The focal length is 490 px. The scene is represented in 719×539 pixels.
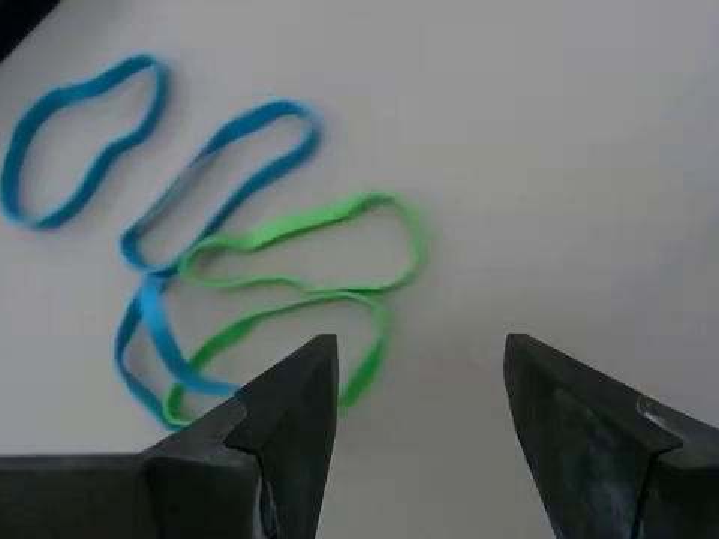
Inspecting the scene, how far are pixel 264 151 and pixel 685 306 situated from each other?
0.136 m

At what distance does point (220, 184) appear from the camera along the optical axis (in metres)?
0.159

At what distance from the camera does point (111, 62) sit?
0.555ft

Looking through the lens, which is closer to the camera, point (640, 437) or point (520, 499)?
point (640, 437)

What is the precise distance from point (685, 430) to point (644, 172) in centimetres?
10.3

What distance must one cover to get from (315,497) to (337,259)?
3.07 inches

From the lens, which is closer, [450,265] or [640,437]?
[640,437]

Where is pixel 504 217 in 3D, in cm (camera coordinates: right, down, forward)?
(4.4, -1.6, 14.6)

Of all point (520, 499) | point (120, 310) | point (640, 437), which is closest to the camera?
point (640, 437)

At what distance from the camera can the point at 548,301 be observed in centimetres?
14.1

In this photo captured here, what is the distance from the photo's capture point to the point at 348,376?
0.479 ft

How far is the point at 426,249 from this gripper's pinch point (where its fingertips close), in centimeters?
4.7

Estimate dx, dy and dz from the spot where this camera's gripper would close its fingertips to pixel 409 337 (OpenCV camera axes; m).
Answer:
(0.001, 0.000, 0.037)

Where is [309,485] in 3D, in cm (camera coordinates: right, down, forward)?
(-0.8, 3.6, 8.1)

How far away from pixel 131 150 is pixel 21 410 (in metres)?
0.092

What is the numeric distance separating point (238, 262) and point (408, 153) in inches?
2.48

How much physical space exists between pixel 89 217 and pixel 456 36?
0.439 ft

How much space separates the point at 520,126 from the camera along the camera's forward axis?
148mm

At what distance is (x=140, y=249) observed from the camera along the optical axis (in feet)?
0.522

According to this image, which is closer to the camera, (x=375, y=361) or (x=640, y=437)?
(x=640, y=437)

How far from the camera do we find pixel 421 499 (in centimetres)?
14.0

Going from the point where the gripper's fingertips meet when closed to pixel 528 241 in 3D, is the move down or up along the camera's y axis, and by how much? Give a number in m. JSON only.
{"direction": "up", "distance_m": 0.028}

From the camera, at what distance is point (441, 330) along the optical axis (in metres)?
0.145

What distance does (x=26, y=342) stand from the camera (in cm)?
16.2

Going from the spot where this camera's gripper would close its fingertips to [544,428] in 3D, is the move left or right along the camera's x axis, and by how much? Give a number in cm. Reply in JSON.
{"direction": "right", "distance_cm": 1.9}

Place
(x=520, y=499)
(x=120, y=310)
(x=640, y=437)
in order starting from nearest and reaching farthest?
(x=640, y=437)
(x=520, y=499)
(x=120, y=310)

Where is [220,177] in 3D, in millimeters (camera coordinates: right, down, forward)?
(-45, -30, 159)
